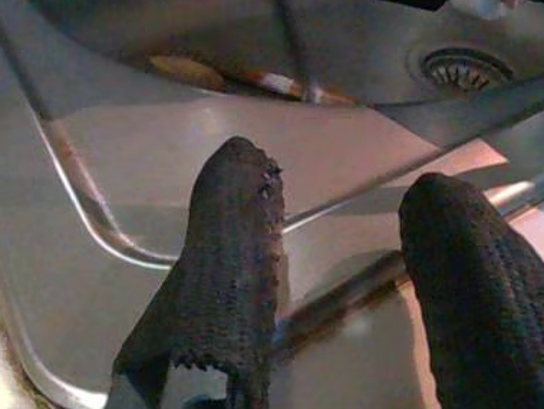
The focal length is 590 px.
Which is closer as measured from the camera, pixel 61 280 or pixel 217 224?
pixel 217 224

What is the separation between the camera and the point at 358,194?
124 millimetres

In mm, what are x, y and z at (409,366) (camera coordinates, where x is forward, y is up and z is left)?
(107, -30, -25)

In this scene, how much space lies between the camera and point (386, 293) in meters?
0.115

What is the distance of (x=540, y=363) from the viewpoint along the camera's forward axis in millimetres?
61

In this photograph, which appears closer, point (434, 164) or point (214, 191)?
point (214, 191)

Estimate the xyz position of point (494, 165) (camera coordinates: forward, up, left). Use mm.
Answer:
(132, 9, -51)

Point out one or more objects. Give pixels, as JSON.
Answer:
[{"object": "drain", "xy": [454, 69]}]

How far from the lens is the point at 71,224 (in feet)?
0.370

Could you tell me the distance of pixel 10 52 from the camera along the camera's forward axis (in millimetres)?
145

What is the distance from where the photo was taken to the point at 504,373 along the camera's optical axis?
64mm

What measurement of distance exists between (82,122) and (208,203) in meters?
0.058

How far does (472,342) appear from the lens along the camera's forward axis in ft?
0.235

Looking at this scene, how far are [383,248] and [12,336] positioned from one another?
69 millimetres

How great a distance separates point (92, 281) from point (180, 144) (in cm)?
3.9

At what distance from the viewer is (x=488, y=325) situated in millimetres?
68

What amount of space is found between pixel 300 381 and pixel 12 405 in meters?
0.050

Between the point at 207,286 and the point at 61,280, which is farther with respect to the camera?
the point at 61,280
